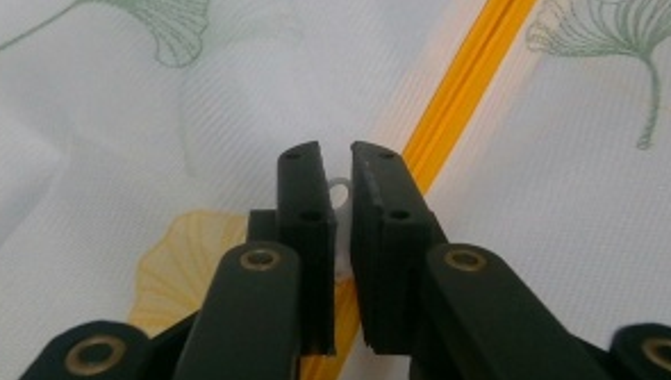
In the real scene, the orange zipper near x=485, y=51 and the spot at pixel x=62, y=260 are separated by twelve centimetres, point to point.
The segment joining the spot at pixel x=46, y=110 and the spot at pixel x=380, y=262 has a length of nine centimetres.
The spot at pixel x=110, y=114 lies at a distance from the spot at pixel x=326, y=110 of about five centimetres.
